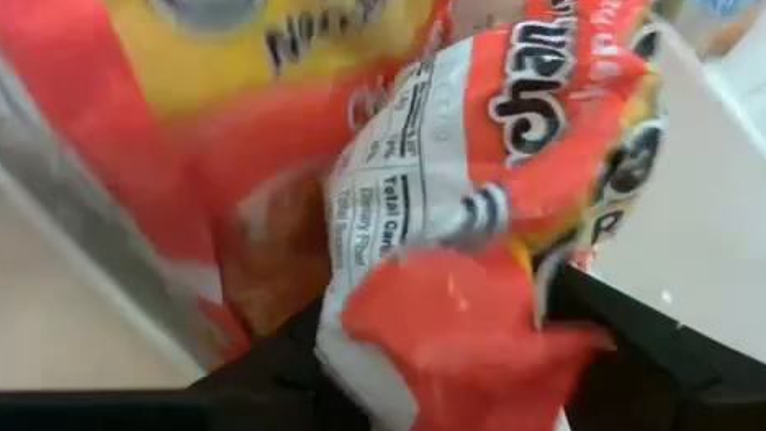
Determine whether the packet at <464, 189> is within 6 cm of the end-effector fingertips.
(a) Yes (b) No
a
